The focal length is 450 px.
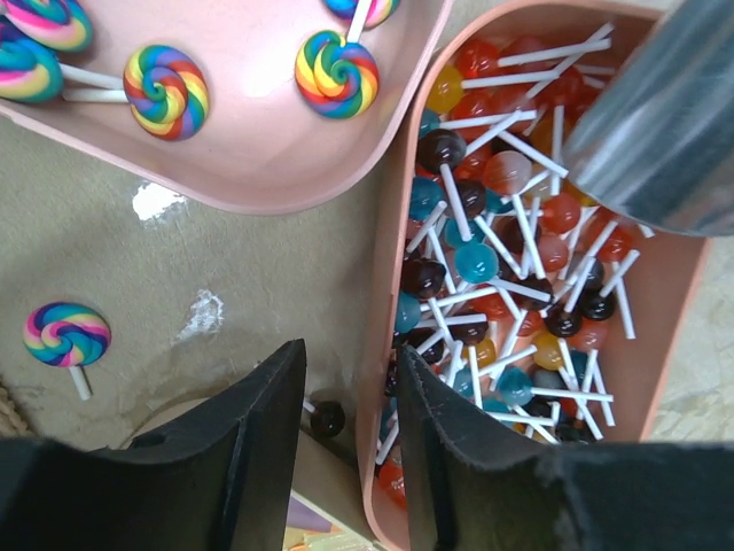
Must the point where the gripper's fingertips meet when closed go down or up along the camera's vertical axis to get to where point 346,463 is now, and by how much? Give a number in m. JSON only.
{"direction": "down", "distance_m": 0.053}

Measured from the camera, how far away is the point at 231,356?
0.173 m

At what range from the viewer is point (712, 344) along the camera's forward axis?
0.679ft

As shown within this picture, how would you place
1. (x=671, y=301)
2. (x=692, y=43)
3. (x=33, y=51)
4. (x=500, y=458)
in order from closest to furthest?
(x=500, y=458), (x=692, y=43), (x=33, y=51), (x=671, y=301)

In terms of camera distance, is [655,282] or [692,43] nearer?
[692,43]

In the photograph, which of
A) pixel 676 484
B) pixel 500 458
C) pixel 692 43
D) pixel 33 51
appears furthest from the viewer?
pixel 33 51

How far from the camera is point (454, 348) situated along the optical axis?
15.3 cm

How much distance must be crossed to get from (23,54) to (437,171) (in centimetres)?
11.1

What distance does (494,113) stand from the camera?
139mm

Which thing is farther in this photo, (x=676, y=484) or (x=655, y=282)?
(x=655, y=282)

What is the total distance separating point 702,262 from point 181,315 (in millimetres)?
180

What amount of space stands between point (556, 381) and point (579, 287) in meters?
0.041

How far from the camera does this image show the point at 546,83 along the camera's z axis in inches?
5.39

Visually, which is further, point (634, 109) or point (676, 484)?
point (634, 109)

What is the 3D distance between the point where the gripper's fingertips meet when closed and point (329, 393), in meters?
0.043

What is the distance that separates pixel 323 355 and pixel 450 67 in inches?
4.44

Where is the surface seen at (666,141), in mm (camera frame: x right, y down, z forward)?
(69, -32, 105)

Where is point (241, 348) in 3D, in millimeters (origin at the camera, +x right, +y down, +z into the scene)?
(-51, 27, 173)

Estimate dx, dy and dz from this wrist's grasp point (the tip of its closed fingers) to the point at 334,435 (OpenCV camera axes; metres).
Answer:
(-0.008, 0.038, 0.030)

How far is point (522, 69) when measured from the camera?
13.6cm

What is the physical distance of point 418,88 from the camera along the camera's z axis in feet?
0.376

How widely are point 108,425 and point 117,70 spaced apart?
0.130 m

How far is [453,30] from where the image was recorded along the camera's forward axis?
0.489ft

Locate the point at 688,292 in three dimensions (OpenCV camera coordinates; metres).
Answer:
(0.103, 0.004, 0.144)

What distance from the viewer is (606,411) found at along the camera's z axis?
0.168 meters

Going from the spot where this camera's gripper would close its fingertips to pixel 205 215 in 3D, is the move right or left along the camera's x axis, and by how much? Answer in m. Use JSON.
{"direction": "left", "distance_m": 0.051}

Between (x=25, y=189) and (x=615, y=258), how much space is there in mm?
202
